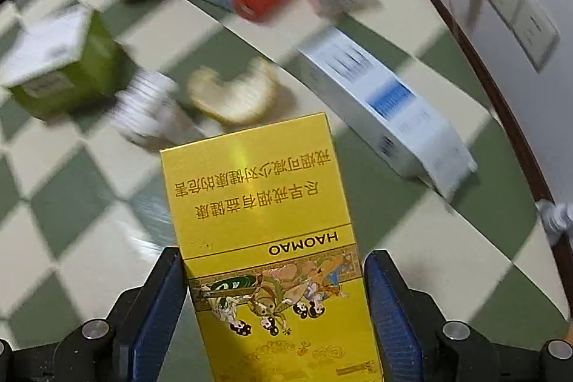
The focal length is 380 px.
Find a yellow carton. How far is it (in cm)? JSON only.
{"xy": [272, 252], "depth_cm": 11.0}
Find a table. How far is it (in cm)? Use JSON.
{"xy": [48, 228], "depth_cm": 26.2}
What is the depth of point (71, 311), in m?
0.230
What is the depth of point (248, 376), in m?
0.102
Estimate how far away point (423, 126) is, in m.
0.213
